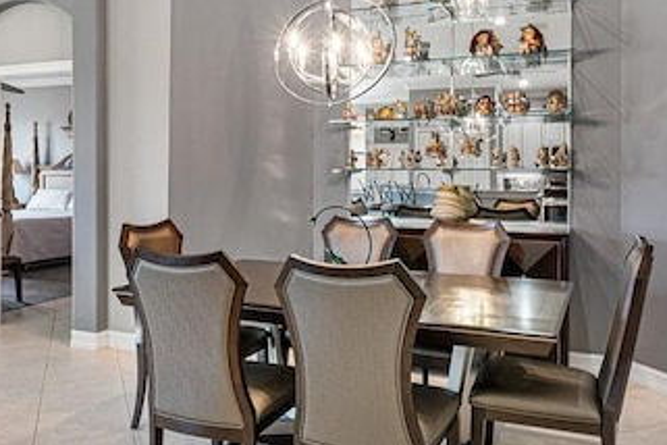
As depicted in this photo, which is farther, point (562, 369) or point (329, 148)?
point (329, 148)

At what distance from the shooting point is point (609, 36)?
422cm

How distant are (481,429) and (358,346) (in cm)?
77

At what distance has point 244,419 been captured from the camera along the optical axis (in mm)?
2279

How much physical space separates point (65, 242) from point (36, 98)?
2.96 meters

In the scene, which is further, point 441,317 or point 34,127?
point 34,127

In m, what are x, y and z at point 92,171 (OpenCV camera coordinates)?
(-1.70, -0.36, 4.68)

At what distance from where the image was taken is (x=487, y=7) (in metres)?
4.50

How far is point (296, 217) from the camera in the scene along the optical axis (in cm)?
494

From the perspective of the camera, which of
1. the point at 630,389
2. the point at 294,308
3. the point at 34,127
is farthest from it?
the point at 34,127

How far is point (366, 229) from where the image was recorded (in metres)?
3.94

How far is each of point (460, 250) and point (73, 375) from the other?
2.48m

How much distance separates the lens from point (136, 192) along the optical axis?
466 centimetres

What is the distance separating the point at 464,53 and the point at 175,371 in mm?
3150

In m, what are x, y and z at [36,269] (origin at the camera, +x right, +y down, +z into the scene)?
(-3.70, 0.58, 8.21)

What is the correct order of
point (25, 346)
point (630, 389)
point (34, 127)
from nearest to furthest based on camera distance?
point (630, 389) → point (25, 346) → point (34, 127)

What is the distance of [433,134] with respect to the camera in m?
4.70

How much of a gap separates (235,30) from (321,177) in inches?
47.6

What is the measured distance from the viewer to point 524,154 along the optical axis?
445cm

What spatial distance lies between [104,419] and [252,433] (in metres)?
1.46

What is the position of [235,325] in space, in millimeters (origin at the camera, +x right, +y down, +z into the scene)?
(-327, 342, 2219)

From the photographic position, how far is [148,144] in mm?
4615

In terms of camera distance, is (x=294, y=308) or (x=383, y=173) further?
(x=383, y=173)
